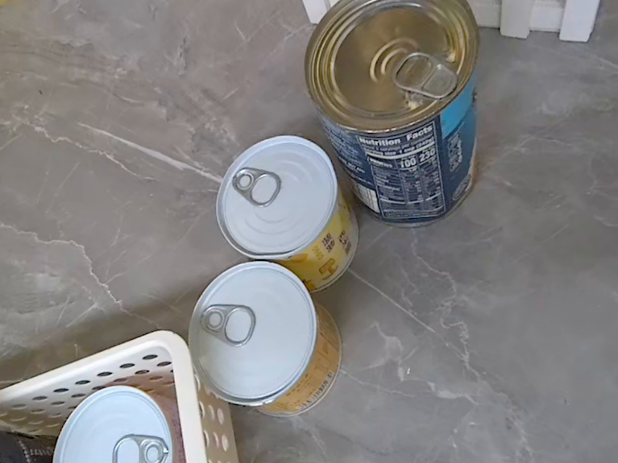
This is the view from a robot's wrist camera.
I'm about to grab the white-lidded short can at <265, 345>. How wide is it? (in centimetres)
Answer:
Around 7.1 cm, I'd say.
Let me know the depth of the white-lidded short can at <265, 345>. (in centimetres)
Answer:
Roughly 29.8 cm.
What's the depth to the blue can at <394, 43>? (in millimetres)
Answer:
I'd estimate 278 mm.
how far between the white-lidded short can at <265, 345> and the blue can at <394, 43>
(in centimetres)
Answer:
It's about 16.2 cm.
